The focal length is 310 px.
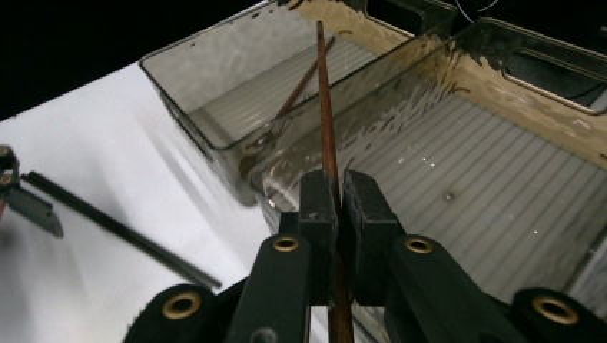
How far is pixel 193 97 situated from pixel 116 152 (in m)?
0.097

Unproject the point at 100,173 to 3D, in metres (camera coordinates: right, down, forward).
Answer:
(-0.199, 0.001, 0.304)

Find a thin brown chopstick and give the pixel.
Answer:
(322, 107)

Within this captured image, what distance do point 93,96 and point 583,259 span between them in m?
0.504

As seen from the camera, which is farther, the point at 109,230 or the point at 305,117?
the point at 109,230

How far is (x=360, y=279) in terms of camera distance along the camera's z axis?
76mm

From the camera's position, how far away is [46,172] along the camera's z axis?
31.2 centimetres

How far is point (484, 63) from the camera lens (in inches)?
11.60

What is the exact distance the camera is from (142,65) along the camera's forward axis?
0.277 m

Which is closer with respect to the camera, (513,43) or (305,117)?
(305,117)

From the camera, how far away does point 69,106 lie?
0.375 metres

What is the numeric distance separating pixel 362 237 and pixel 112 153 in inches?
12.80

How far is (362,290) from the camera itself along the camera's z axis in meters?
0.076

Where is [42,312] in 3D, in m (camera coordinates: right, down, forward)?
(-0.191, 0.103, 0.226)

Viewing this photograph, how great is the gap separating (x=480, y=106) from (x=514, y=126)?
37 millimetres

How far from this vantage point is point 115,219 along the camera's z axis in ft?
0.881

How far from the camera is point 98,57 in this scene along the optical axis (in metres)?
0.424

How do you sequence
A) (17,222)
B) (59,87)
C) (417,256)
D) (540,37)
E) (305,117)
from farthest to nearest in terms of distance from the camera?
(59,87) > (17,222) > (540,37) > (305,117) > (417,256)
